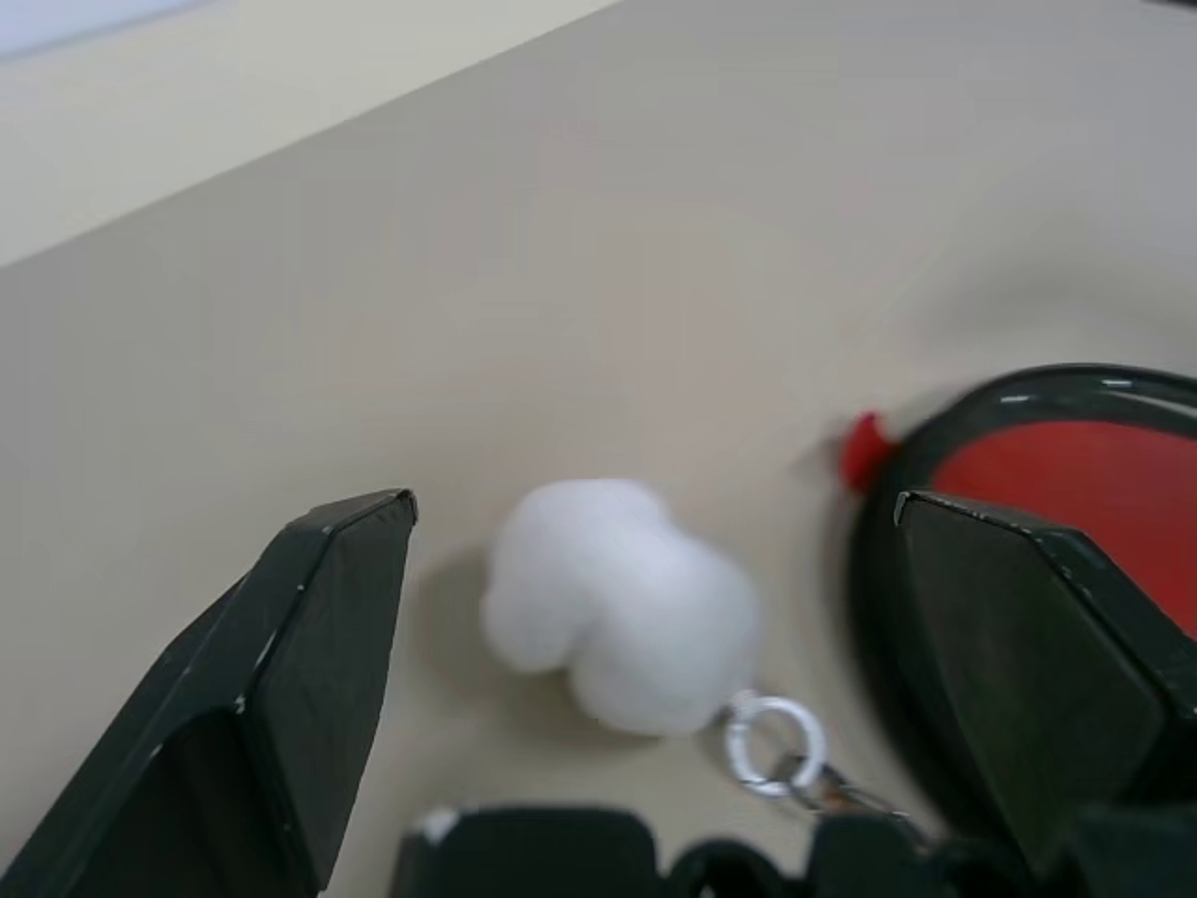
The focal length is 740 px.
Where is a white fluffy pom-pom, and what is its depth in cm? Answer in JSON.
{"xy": [605, 593], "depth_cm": 15.9}
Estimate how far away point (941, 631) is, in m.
0.092
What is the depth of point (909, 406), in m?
0.250
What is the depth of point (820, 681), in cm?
18.6
